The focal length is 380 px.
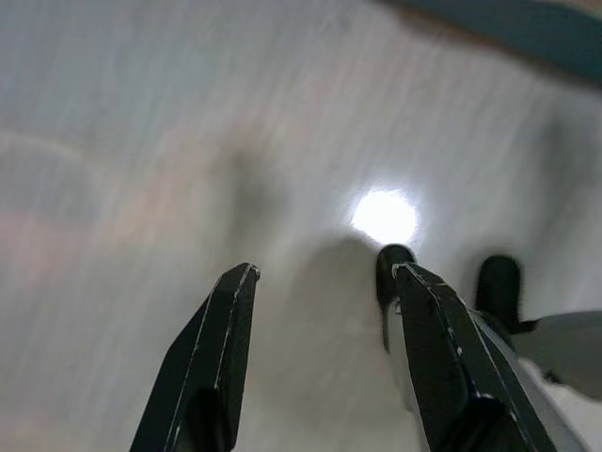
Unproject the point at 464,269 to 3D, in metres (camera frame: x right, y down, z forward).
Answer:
(0.263, 0.079, 0.622)

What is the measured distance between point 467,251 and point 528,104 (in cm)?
25.1

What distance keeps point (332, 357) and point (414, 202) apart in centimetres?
29.2

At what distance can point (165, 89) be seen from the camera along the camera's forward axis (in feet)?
2.157

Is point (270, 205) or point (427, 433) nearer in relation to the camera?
point (427, 433)

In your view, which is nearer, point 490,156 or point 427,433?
point 427,433

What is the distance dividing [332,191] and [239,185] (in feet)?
0.514

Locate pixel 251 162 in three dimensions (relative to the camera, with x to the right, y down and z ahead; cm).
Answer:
(-8.7, -9.9, 63.6)

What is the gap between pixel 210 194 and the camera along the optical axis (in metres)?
0.652

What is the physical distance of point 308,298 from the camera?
64.2 cm

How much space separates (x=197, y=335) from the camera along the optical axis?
7.8 centimetres

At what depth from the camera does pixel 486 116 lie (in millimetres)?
604

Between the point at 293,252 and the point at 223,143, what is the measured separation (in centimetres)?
21.8

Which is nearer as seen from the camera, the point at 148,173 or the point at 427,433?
the point at 427,433

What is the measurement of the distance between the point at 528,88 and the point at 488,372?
660 mm

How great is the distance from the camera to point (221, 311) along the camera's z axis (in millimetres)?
84

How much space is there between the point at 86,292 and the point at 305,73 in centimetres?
55.6

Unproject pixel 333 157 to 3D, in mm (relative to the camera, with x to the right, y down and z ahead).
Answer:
(48, -104, 623)

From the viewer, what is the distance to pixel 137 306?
68.2 cm

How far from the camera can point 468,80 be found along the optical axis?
0.595 meters

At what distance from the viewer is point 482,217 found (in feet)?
2.002
